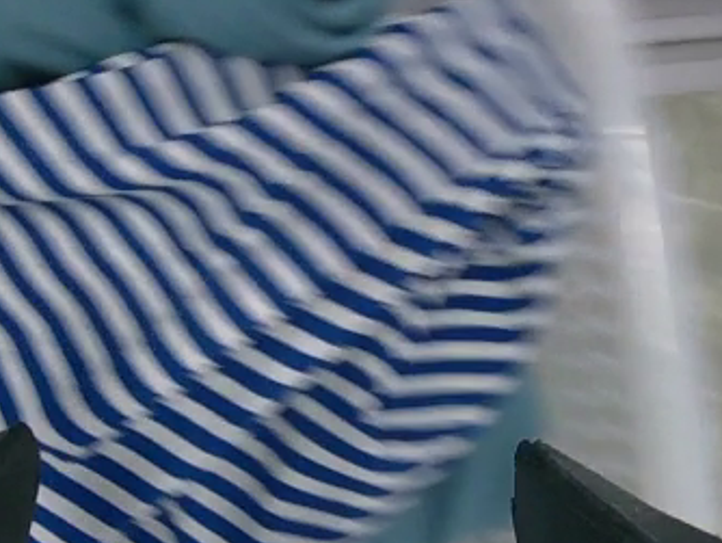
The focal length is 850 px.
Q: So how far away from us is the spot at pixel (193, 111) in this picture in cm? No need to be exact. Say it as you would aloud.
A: Twenty centimetres
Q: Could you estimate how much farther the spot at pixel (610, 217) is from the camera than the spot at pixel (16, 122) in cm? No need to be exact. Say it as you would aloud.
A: Four centimetres
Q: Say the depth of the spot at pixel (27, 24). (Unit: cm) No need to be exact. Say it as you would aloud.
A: Nineteen centimetres
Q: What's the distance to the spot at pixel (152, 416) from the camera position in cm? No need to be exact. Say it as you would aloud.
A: Twenty-one centimetres
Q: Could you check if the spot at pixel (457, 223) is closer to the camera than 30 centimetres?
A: Yes
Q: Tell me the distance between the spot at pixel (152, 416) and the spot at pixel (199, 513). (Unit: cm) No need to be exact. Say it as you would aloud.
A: Three centimetres
